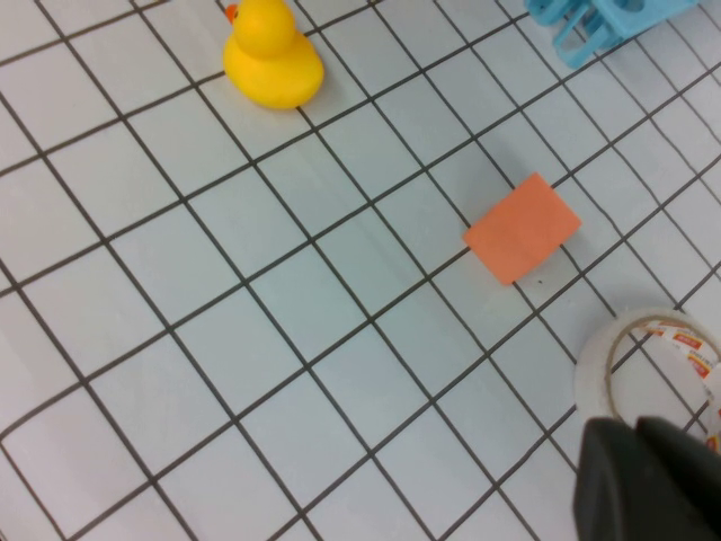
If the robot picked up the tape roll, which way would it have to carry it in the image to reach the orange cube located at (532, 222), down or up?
Up
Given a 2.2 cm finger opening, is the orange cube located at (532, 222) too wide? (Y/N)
Y
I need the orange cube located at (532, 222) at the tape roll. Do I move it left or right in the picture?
Right
